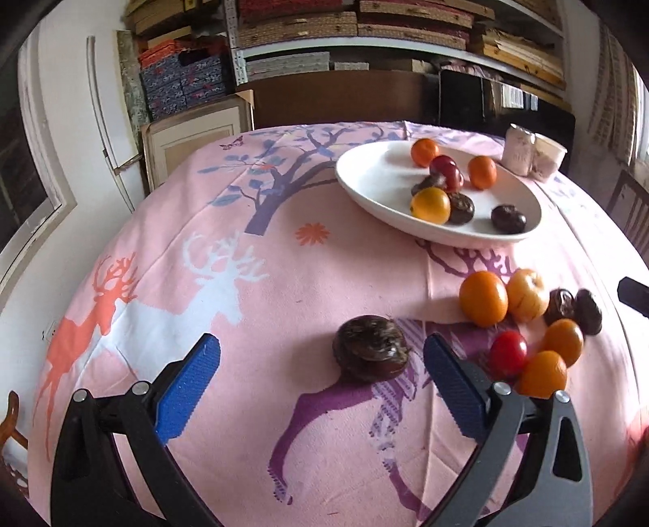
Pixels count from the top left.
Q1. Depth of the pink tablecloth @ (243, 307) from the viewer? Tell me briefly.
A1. It's about 180 mm away.

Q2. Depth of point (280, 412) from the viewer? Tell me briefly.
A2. It's about 125 mm away.

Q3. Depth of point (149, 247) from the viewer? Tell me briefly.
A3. It's about 231 mm away.

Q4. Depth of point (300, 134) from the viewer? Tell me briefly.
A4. It's about 472 mm away.

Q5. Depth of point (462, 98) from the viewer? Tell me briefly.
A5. It's about 795 mm away.

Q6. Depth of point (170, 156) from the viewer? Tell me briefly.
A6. It's about 1021 mm away.

